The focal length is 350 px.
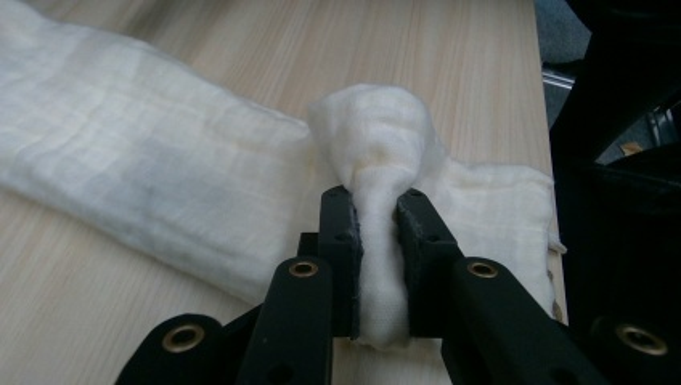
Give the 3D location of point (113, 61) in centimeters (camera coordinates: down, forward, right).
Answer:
(-5.8, 15.2, -10.0)

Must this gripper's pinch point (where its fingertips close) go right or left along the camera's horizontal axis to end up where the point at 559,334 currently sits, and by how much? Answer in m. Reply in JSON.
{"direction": "right", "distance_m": 0.024}

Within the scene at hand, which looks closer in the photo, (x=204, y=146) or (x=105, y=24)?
(x=204, y=146)

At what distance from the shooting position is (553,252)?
0.142m

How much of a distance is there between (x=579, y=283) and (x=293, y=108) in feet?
0.640

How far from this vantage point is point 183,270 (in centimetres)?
10.7

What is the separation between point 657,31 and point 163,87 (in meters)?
0.297

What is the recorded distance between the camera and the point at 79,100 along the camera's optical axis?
142mm

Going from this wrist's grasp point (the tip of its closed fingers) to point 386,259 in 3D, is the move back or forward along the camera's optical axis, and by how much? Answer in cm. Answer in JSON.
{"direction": "back", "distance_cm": 1.9}

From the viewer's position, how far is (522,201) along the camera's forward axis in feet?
0.427

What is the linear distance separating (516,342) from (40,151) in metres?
0.155

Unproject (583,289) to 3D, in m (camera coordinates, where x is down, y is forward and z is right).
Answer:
(0.058, 0.205, 0.144)

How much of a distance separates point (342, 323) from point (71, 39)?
17.7cm

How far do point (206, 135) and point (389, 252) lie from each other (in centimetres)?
9.1

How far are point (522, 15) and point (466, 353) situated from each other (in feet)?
0.752

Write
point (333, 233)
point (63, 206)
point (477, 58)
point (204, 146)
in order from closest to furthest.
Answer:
point (333, 233), point (63, 206), point (204, 146), point (477, 58)

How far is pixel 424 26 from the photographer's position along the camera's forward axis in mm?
204

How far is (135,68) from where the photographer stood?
15.1cm

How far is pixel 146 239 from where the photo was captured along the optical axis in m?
0.107

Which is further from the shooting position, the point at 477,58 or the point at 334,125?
the point at 477,58

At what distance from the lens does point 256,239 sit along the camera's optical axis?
0.368 ft

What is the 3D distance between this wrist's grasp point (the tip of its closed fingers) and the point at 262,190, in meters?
0.042

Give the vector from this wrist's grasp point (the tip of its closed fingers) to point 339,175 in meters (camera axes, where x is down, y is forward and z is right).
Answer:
(-0.013, 0.010, -0.010)

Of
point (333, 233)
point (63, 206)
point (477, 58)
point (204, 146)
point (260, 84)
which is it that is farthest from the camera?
point (477, 58)

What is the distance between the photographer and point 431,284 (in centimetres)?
7.9

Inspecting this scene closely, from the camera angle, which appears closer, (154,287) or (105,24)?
(154,287)

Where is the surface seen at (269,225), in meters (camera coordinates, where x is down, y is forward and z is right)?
(0.011, 0.118, -0.024)
